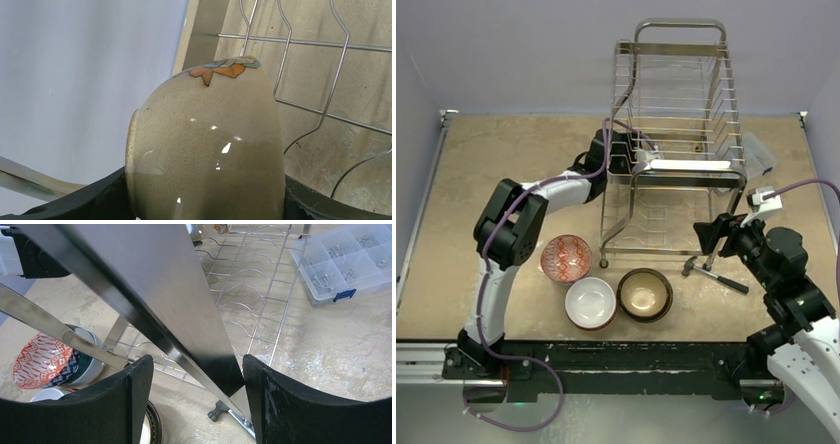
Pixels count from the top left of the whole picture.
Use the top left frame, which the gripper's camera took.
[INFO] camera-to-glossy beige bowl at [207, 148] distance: 80 millimeters.
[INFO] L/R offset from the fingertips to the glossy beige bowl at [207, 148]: Right: 5 millimeters.
